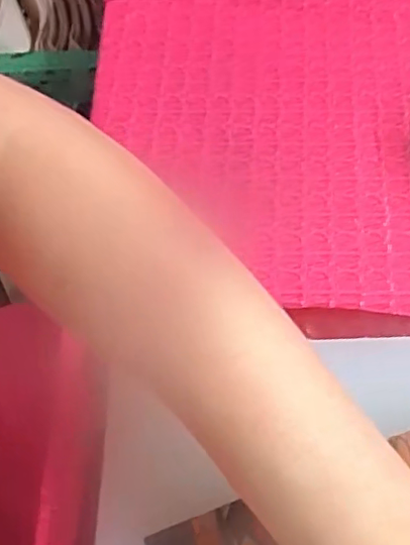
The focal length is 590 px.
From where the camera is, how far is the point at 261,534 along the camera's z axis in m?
0.227

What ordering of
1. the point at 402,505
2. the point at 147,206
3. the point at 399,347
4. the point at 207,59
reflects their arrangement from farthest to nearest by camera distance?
1. the point at 207,59
2. the point at 399,347
3. the point at 147,206
4. the point at 402,505

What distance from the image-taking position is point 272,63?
16.11 inches

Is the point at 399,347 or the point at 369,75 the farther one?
the point at 369,75

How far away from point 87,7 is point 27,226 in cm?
52.1

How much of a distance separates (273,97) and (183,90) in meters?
0.062

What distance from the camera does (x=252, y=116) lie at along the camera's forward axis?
1.278 feet

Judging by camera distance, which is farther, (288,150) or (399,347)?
(288,150)

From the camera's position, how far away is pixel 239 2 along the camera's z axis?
0.442 metres

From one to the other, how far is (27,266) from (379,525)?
140mm

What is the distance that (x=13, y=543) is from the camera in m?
0.387

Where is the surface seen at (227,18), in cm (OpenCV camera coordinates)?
(1.8, -18.8, 43.7)

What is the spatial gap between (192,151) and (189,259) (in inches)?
7.62

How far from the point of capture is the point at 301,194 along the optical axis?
1.178 ft

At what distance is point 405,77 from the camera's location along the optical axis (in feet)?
1.276

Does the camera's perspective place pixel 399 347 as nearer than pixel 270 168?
Yes

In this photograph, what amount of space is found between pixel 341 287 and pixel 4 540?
269mm

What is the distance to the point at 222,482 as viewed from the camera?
9.28 inches

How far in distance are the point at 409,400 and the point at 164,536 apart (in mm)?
119

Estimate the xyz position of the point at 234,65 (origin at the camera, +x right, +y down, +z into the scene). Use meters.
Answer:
(0.022, -0.146, 0.415)

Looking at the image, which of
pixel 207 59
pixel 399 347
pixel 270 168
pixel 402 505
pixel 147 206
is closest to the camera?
pixel 402 505

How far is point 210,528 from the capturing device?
9.17 inches

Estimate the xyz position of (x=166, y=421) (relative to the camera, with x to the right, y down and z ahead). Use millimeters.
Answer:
(-15, 61, 242)
